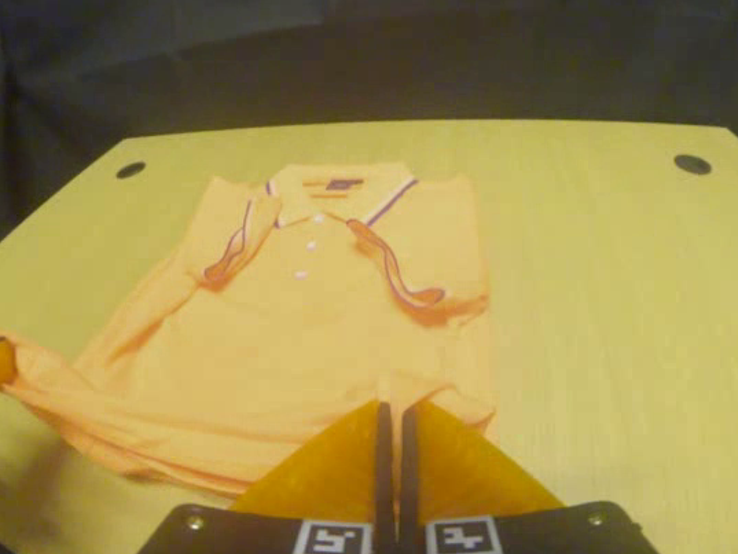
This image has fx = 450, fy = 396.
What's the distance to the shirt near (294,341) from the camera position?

32.4 cm.

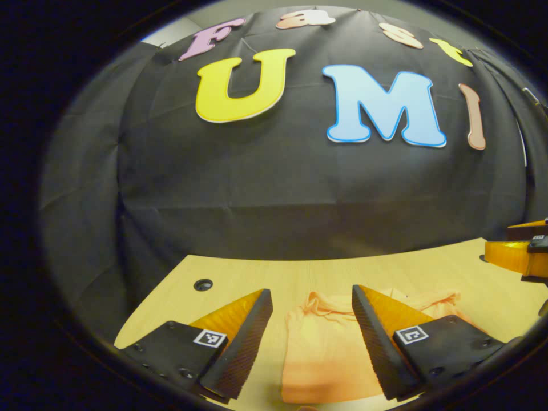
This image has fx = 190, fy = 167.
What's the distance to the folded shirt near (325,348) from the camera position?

21.2 cm.

